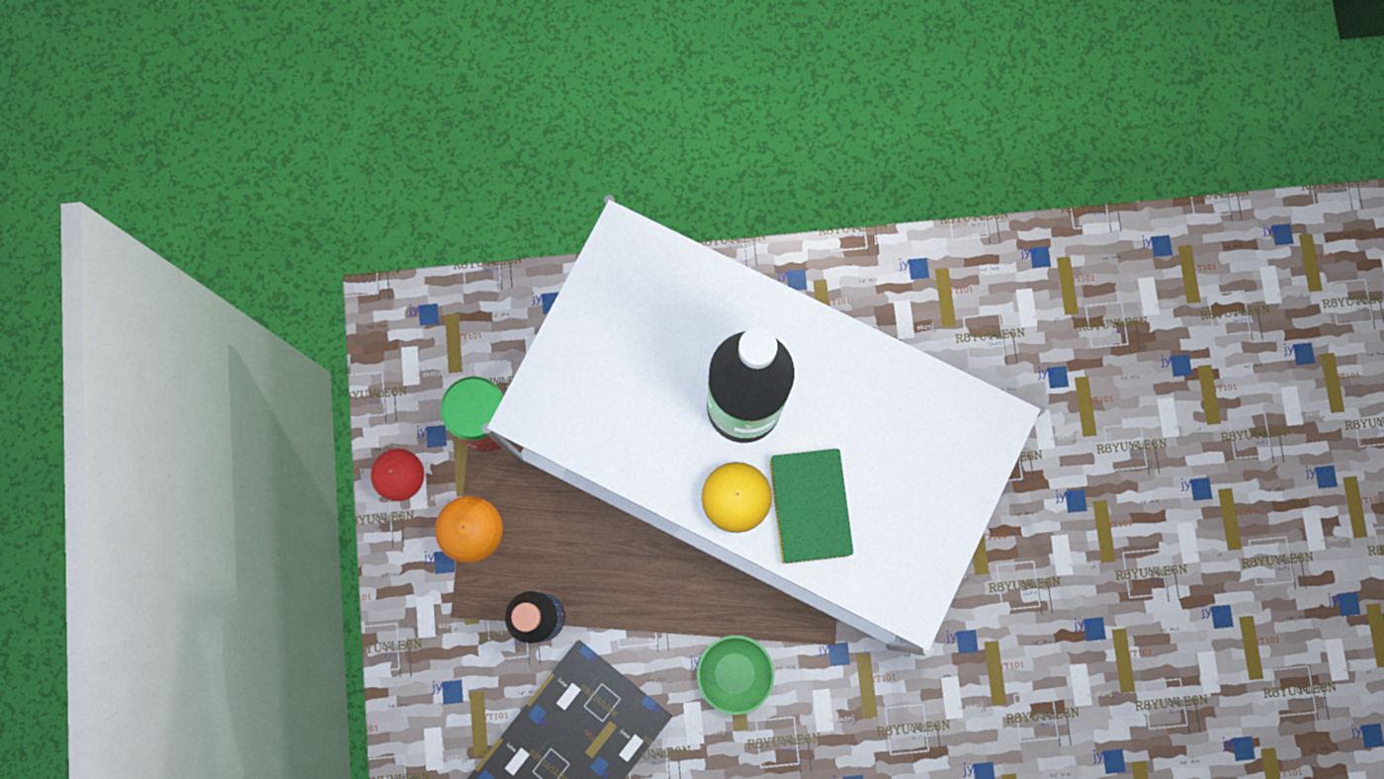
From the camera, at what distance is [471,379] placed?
1.504 meters

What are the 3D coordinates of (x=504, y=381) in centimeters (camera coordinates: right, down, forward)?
(-22.9, -1.0, 161.8)

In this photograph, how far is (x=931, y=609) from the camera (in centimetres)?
131.1

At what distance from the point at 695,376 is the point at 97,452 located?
602 mm

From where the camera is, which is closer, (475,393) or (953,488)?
(953,488)

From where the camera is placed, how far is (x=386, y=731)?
5.073 feet

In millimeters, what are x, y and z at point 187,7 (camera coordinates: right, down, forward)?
(-903, -684, 2363)

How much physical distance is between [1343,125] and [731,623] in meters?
1.528

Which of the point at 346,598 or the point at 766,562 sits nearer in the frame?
the point at 766,562

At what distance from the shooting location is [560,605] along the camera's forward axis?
1.537 meters

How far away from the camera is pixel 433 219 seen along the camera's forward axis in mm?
2294

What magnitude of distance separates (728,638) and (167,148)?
4.696 feet

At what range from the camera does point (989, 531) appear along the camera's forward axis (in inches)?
62.43

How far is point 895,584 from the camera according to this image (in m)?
1.315

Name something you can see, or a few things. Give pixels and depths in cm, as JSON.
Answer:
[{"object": "sponge", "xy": [811, 506], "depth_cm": 129.3}, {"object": "can", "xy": [472, 410], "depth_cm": 149.8}]

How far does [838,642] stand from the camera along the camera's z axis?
1.563m

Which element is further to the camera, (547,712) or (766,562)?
(547,712)

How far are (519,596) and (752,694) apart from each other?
30.2 centimetres
